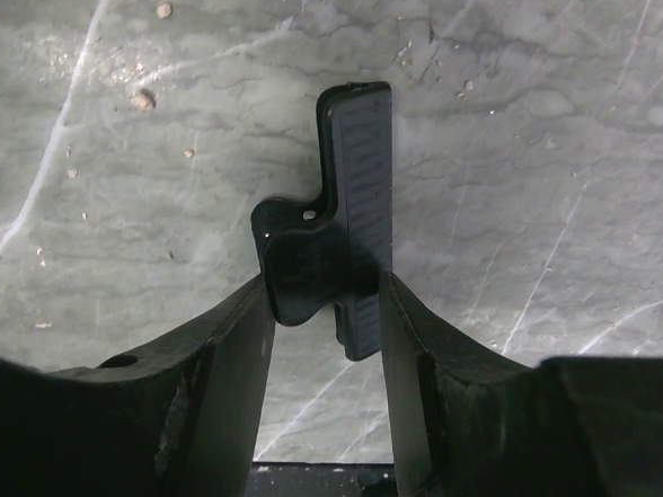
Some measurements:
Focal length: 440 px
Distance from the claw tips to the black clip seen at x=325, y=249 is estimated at 1.9 cm.
